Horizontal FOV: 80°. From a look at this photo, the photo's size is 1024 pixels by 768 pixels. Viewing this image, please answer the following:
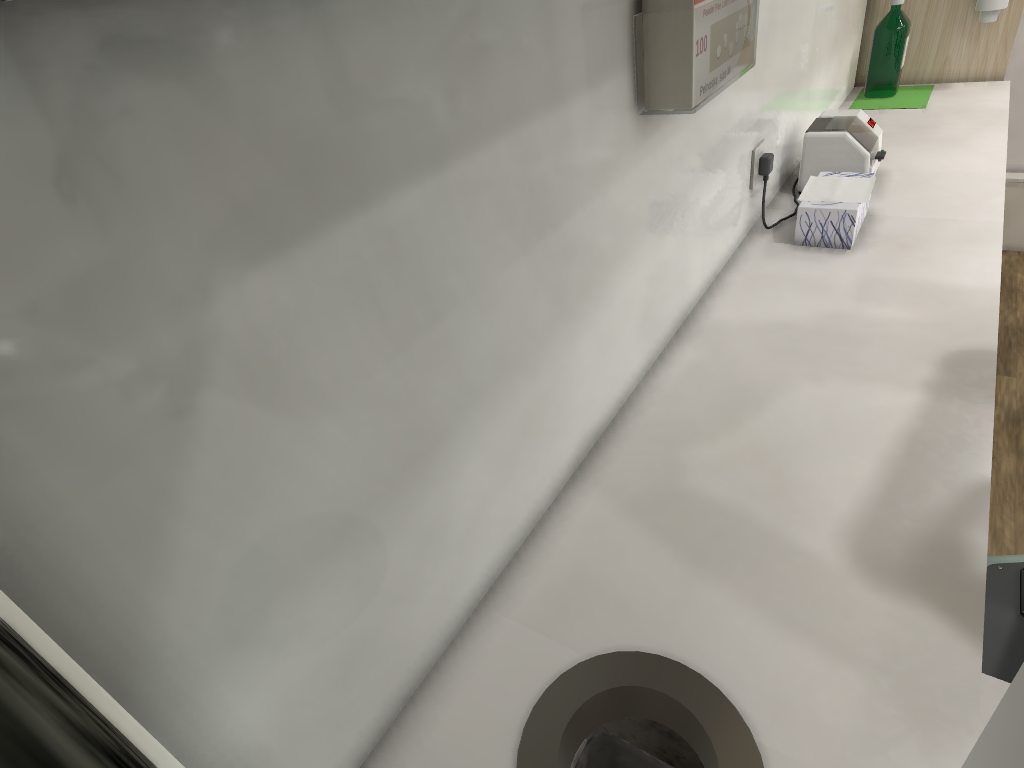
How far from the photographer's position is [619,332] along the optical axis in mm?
877

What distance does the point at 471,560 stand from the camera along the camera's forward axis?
663 millimetres

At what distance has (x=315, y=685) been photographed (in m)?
0.50

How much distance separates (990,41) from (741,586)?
2.31 meters

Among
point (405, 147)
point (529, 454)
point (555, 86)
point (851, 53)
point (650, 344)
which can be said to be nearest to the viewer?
point (405, 147)

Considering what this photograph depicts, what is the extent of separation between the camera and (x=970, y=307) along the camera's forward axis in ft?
3.33

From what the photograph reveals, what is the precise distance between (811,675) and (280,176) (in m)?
0.62

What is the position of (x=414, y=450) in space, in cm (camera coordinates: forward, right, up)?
(54.1, -8.7, -5.9)

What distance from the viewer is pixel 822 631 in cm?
60.8

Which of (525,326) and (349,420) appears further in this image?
(525,326)

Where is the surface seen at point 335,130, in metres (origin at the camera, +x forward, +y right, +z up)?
(0.402, -0.117, 0.168)

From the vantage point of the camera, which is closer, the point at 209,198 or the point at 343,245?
the point at 209,198

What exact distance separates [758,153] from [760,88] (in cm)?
12.5

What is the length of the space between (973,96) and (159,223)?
8.090 feet

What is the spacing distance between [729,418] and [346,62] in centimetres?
69.8

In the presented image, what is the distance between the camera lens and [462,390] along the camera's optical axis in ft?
1.91

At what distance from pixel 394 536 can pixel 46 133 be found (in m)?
0.38

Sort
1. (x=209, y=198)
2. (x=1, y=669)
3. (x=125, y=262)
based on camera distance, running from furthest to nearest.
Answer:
(x=209, y=198) > (x=125, y=262) > (x=1, y=669)

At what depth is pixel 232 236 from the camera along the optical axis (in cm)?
35.8

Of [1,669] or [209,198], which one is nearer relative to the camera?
[1,669]

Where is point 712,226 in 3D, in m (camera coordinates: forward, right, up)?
(1.146, 0.379, 0.298)

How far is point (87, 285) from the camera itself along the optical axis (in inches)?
11.82

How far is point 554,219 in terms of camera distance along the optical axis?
66.0 centimetres
